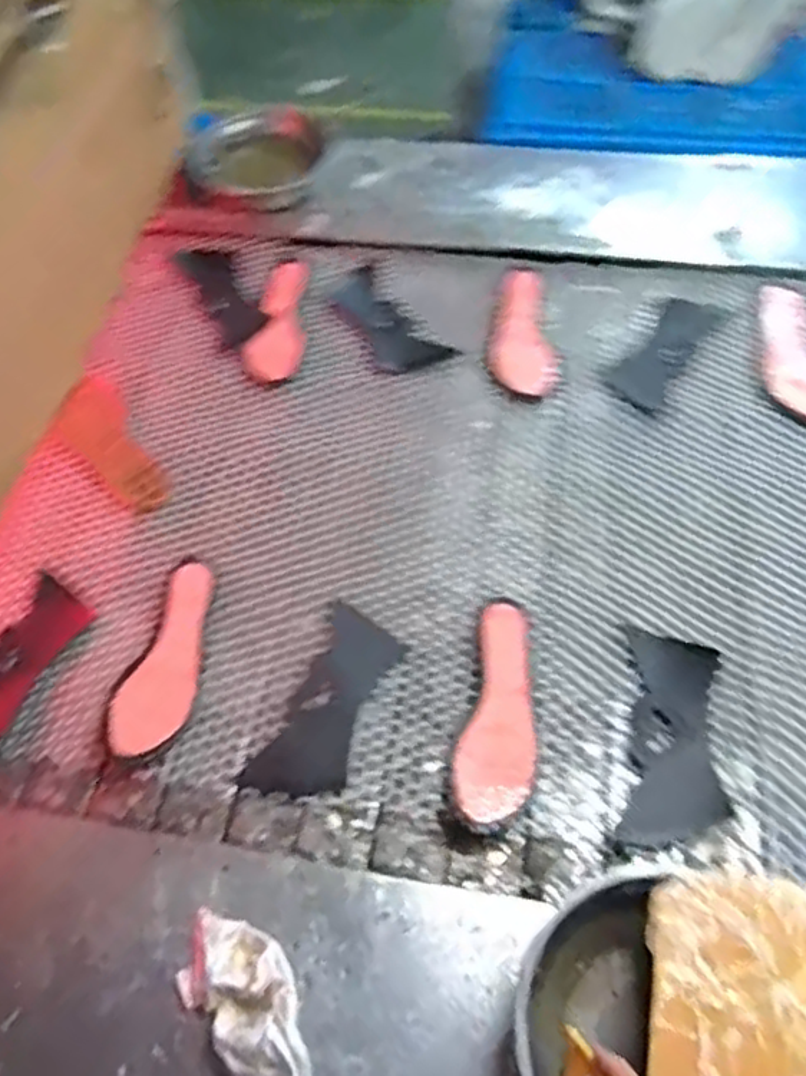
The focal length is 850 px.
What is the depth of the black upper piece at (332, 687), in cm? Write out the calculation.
Endpoints: (362, 612), (265, 793)
Physical size ≈ 19.8 cm
Size in pixels = √((362 - 265)² + (793 - 612)²) = 205 px
Distance from the camera = focal length × physical size / size in pixels = 850 × 19.8 / 205 = 82.1 cm
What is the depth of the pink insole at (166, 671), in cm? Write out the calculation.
Endpoints: (210, 568), (115, 758)
Physical size ≈ 21.2 cm
Size in pixels = √((210 - 115)² + (758 - 568)²) = 212 px
Distance from the camera = focal length × physical size / size in pixels = 850 × 21.2 / 212 = 85.0 cm
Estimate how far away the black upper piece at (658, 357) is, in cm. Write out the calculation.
Endpoints: (696, 302), (624, 401)
Physical size ≈ 15.1 cm
Size in pixels = √((696 - 624)² + (401 - 302)²) = 122 px
Distance from the camera = focal length × physical size / size in pixels = 850 × 15.1 / 122 = 105.2 cm
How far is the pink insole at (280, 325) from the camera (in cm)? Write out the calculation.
Endpoints: (306, 264), (260, 383)
Physical size ≈ 16.9 cm
Size in pixels = √((306 - 260)² + (383 - 264)²) = 128 px
Distance from the camera = focal length × physical size / size in pixels = 850 × 16.9 / 128 = 112.2 cm
